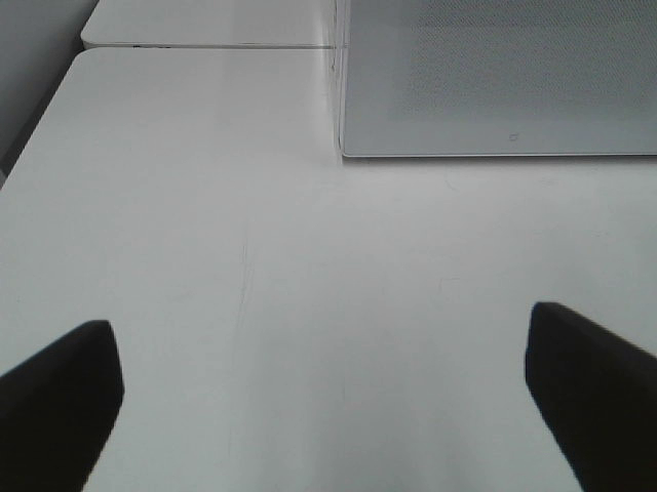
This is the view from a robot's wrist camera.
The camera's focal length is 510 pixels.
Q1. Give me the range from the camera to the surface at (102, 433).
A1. 112 mm

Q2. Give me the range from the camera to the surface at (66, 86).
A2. 628 mm

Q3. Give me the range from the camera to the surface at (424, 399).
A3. 364 mm

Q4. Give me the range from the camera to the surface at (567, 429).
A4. 107 mm

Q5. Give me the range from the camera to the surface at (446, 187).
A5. 509 mm

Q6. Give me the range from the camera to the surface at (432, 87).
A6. 456 mm

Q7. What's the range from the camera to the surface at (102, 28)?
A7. 726 mm

